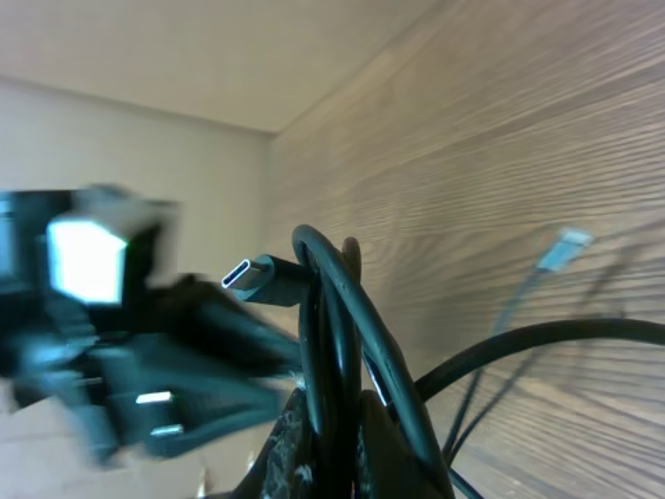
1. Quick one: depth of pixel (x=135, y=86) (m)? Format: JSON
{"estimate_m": 0.768}
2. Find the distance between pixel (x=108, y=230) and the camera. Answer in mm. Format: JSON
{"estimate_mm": 203}
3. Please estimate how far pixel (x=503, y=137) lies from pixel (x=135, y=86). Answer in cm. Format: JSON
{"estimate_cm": 64.0}
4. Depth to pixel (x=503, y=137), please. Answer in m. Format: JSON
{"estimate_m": 0.386}
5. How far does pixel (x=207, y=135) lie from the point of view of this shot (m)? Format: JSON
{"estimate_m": 0.973}
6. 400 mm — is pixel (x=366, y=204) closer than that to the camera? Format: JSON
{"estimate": false}
